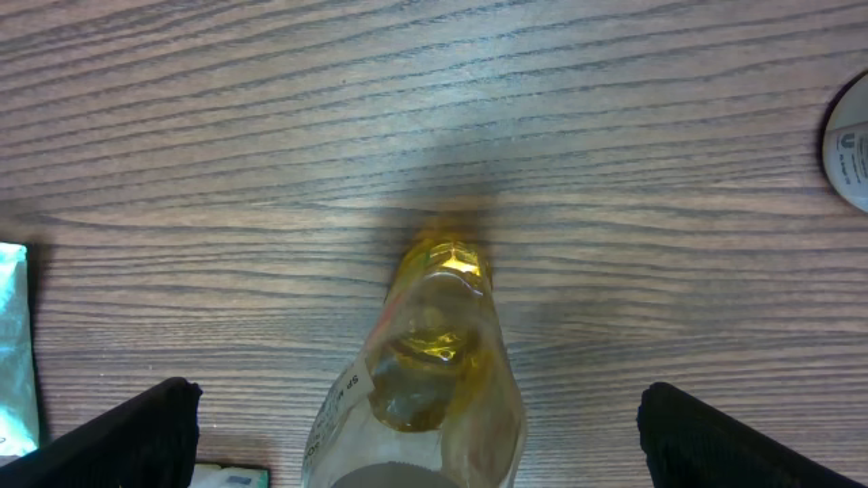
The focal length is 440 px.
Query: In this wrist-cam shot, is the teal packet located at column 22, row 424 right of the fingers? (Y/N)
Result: N
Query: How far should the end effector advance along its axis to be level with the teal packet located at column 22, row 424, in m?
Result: 0.092
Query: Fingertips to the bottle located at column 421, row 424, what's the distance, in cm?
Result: 1.9
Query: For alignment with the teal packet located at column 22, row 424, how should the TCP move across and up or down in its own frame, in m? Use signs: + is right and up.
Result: (-0.211, -0.109)
